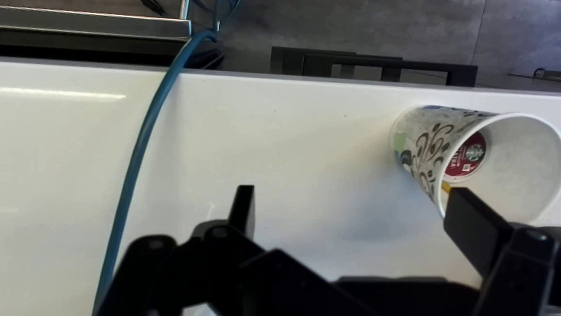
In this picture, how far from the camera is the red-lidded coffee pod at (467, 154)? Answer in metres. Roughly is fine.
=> 0.30
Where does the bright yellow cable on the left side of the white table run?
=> The cable on the left is blue, not yellow, and it runs from the top edge of the table down toward the bottom of the view.
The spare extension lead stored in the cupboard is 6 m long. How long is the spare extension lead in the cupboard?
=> The spare extension lead in the cupboard is 6 m long.
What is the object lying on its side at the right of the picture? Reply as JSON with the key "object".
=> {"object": "paper cup"}
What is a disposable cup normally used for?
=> It is normally used for holding a drink.
